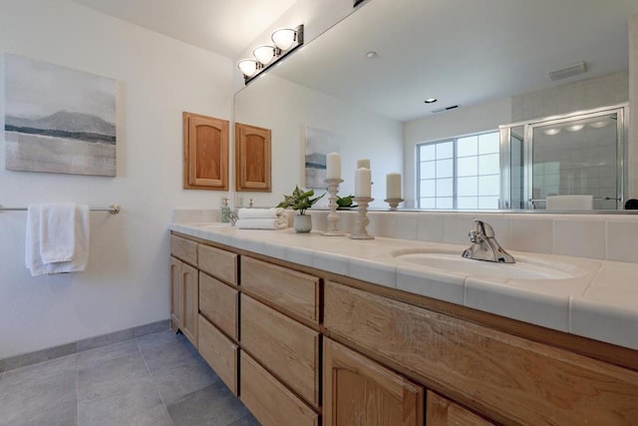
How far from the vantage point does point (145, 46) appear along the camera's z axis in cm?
201

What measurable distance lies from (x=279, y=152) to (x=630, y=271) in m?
1.79

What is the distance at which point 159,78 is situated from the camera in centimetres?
207

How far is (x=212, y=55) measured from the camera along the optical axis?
92.5 inches

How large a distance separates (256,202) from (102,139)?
1.06 metres

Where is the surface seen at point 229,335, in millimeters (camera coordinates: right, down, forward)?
(-391, 537, 1247)

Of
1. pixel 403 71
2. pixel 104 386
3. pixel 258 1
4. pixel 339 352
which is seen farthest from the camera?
pixel 258 1

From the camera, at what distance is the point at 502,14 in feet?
3.05

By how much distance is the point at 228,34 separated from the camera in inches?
83.2

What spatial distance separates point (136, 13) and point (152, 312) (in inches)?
80.0

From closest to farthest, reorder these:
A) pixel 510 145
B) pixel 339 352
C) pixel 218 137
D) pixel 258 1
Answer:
pixel 339 352
pixel 510 145
pixel 258 1
pixel 218 137

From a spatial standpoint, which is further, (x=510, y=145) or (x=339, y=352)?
(x=510, y=145)

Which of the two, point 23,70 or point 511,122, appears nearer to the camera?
point 511,122

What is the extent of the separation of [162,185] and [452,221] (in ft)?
6.42

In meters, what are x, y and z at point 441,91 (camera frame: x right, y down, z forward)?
(0.48, -0.47, 1.11)

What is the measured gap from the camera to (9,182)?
62.0 inches

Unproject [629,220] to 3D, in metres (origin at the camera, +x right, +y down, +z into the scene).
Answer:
(0.81, 0.02, 0.74)

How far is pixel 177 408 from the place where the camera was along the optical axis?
4.29 feet

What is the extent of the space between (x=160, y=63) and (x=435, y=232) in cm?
222

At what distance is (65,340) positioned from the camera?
175cm

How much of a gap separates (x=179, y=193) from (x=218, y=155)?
44 centimetres

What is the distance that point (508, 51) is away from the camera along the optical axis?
3.06 feet

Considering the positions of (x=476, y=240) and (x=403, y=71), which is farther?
(x=403, y=71)
